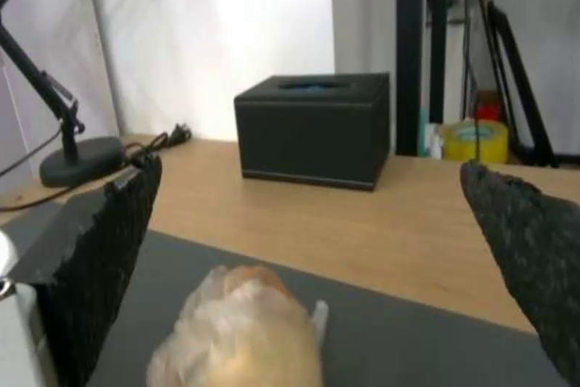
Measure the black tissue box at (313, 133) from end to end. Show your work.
Physical size ≈ 22.0 cm
Edges: (238, 135), (389, 131)
Size in the image = √((389 - 238)² + (135 - 131)²) = 151 px
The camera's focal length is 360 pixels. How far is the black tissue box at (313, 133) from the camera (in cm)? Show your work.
Distance from the camera = focal length · physical size / size in the image = 360 · 22.0 / 151 = 52.5 cm
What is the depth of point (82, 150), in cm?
67.7
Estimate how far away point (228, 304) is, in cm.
20.8
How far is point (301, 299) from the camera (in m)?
0.326
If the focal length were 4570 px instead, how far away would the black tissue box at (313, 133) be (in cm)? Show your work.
Distance from the camera = focal length · physical size / size in the image = 4570 · 22.0 / 151 = 665.8 cm
